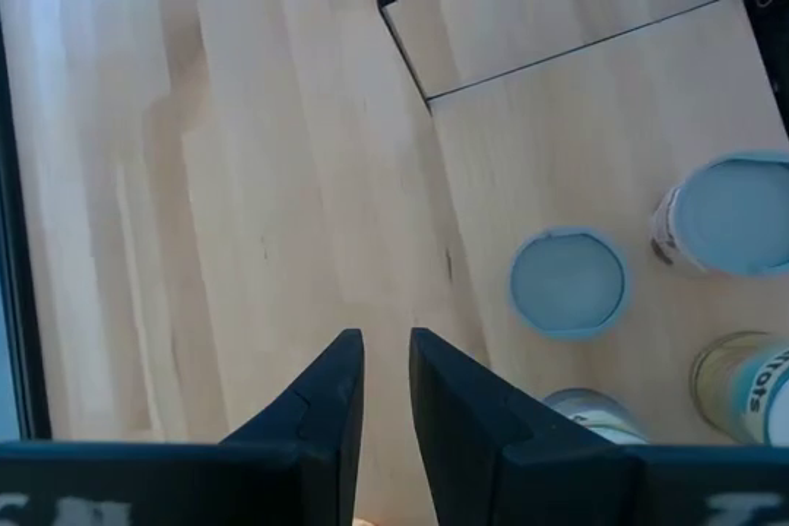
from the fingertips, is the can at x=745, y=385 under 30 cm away yep
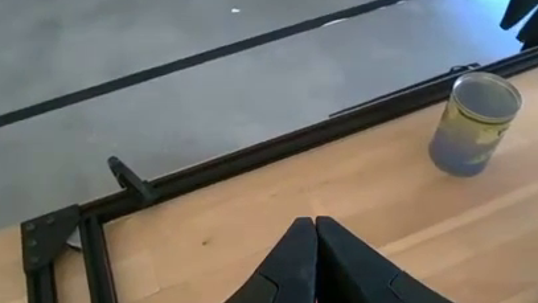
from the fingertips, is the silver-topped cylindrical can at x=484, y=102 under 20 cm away nope
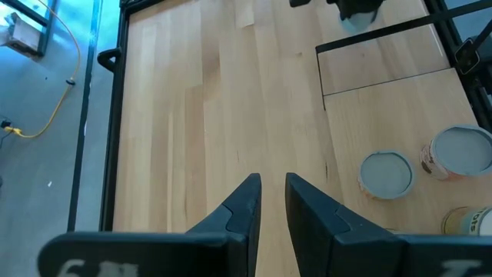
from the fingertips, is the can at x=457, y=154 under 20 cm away nope
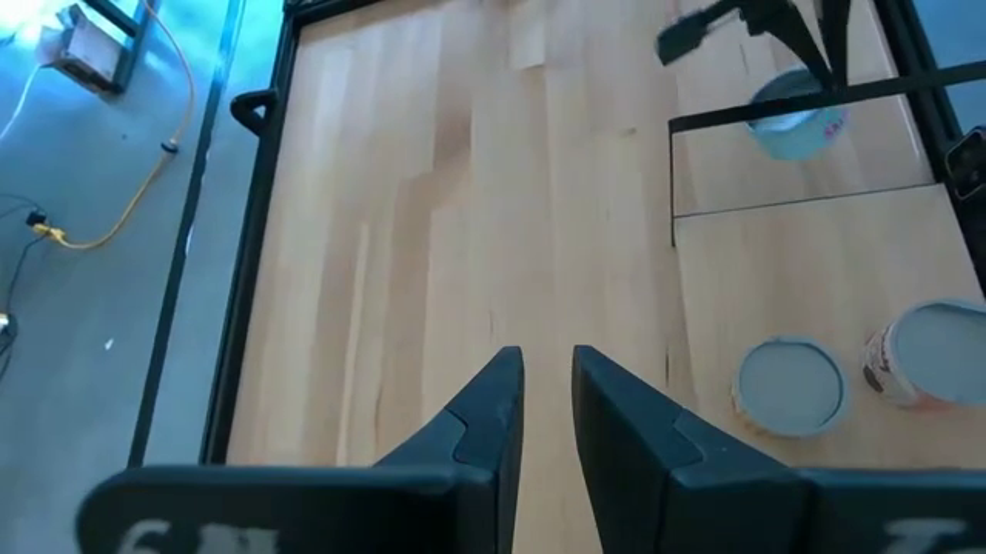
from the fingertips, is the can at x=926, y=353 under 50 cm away yep
